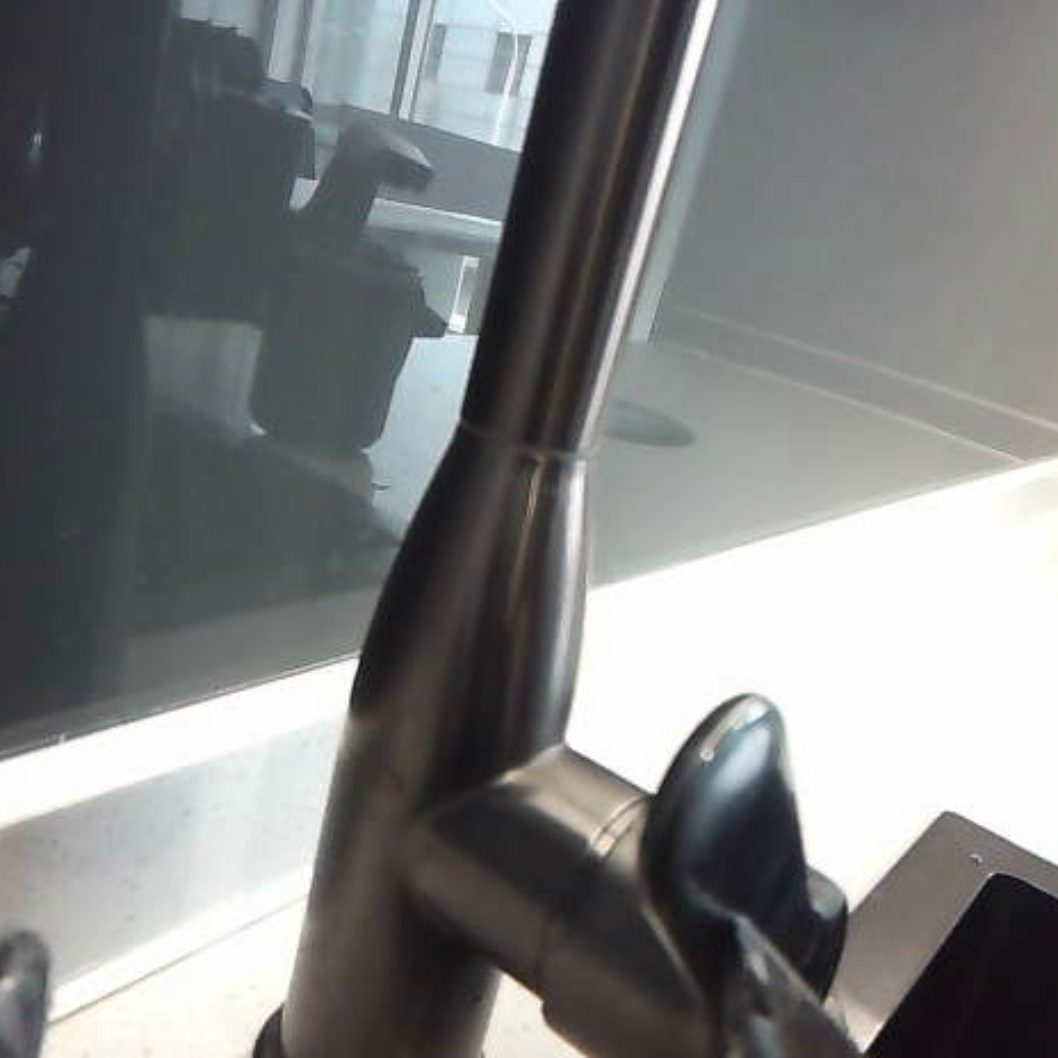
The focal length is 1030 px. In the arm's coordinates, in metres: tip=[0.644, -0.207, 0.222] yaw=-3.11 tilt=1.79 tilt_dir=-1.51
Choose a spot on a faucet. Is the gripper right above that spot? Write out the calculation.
Faucet: pixel (441, 810)
Going straight down, the gripper lands: below the picture
Gap right in the picture: about 0.006 m
Gap up in the picture: about 0.076 m
Picture right, in the arm's axes = (cos(yaw), sin(yaw)) = (cos(-3.11), sin(-3.11)) = (-1.000, -0.032)
Picture up, in the arm's axes = (-sin(yaw), cos(yaw)) = (0.032, -1.000)
Move = gap right * picture right + gap up * picture up = 0.006 * (-1.000, -0.032) + 0.076 * (0.032, -1.000) = (-0.004, -0.076) m
Goal = tip + move = (0.644, -0.207) + (-0.004, -0.076) = (0.640, -0.283) m
Length of the move = sqrt((-0.004)^2 + (-0.076)^2) = 0.076 m
Lined up (within 0.02 m)? 0.076 >= 0.02, so no
